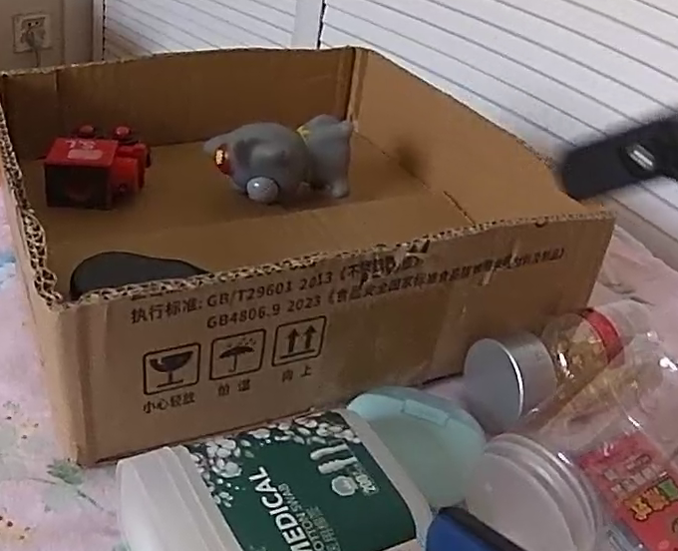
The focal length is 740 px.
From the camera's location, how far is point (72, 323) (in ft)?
0.700

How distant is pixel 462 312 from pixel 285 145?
13.9 cm

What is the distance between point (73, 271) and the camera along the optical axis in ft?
1.070

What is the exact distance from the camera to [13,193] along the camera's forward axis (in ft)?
0.882

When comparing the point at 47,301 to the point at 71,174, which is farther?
the point at 71,174

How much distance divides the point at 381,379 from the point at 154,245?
130 mm

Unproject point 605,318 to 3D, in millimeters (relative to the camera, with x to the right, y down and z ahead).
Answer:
(120, 17, 317)

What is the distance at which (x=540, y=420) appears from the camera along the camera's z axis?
0.970 feet

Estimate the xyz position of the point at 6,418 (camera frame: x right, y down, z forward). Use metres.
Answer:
(-0.130, 0.056, 0.268)

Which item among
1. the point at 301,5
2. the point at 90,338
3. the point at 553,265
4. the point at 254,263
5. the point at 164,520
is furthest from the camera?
the point at 301,5

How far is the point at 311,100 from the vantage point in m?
0.502

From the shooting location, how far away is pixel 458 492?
263 millimetres

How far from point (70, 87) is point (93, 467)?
253 mm

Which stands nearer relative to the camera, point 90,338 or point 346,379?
point 90,338

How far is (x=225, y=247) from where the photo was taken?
0.360 m

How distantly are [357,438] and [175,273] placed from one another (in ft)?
0.415

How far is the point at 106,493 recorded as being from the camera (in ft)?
0.807

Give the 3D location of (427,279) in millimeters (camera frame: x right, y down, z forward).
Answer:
(34, 1, 282)

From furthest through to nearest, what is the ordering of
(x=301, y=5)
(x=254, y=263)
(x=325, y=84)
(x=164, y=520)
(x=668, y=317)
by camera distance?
(x=301, y=5)
(x=325, y=84)
(x=668, y=317)
(x=254, y=263)
(x=164, y=520)

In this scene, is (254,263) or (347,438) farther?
(254,263)

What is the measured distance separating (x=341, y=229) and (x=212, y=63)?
0.489ft

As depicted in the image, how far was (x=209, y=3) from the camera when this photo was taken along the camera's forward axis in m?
1.115

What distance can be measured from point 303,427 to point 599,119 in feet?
1.637
